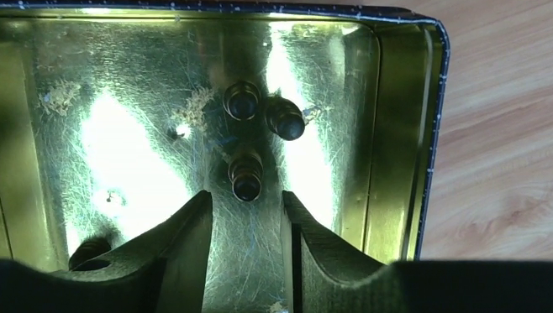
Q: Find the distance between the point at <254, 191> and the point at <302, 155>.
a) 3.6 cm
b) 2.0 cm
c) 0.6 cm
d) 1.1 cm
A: a
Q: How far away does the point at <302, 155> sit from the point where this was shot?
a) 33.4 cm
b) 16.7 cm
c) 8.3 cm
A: b
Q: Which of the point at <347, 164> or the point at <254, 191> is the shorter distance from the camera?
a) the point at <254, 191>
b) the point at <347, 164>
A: a
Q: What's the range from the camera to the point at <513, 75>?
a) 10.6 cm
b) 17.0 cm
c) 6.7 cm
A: b
